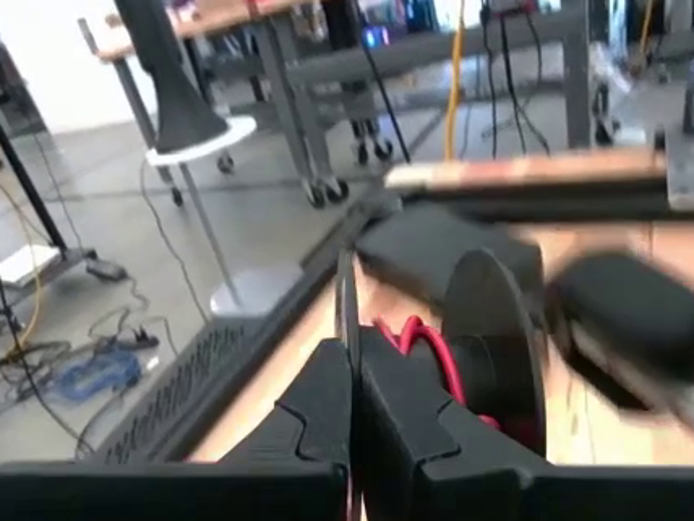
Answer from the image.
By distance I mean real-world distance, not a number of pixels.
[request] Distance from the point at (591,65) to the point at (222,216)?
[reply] 189 cm
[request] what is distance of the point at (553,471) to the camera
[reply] 4 cm
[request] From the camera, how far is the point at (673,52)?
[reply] 298 cm
